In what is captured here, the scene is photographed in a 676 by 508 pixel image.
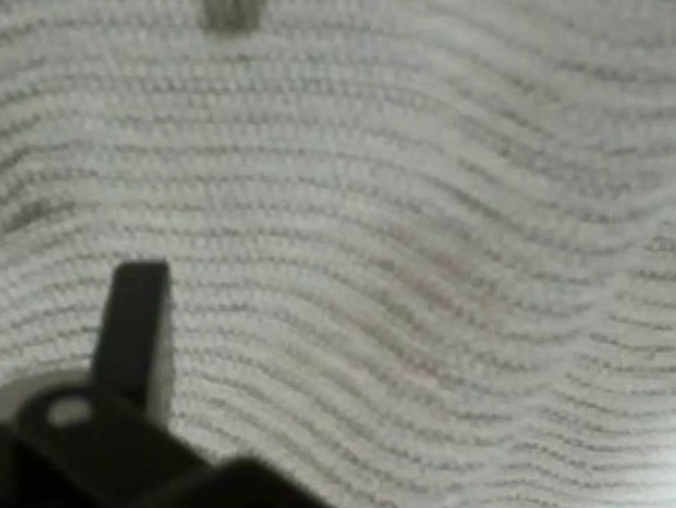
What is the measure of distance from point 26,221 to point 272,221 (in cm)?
4.4

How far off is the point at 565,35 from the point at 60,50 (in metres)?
0.079

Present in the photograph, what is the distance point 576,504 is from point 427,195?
0.297ft

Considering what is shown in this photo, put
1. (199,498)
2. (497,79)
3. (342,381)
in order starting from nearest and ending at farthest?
(199,498), (497,79), (342,381)

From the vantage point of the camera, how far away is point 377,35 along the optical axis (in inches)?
6.93

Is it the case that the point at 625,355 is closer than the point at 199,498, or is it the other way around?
the point at 199,498

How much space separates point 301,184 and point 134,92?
0.033m

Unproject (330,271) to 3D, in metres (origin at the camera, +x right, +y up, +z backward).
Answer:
(-0.002, -0.003, -0.202)

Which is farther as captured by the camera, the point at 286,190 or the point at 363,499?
the point at 363,499

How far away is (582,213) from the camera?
193mm

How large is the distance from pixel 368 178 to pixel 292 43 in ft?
0.094

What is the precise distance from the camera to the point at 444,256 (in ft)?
0.656

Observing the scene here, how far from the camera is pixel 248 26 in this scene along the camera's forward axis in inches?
6.85

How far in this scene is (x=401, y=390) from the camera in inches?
8.53

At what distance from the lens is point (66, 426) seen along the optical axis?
0.366ft

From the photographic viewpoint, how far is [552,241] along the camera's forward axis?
7.72 inches

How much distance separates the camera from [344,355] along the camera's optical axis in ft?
0.696

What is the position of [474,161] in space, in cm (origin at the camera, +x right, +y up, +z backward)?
(2.3, 1.6, -18.8)

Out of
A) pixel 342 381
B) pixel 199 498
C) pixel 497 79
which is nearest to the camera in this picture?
pixel 199 498

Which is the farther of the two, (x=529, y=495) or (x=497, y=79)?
(x=529, y=495)

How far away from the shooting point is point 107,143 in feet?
0.606

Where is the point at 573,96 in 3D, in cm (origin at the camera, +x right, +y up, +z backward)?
(3.7, 2.5, -17.8)
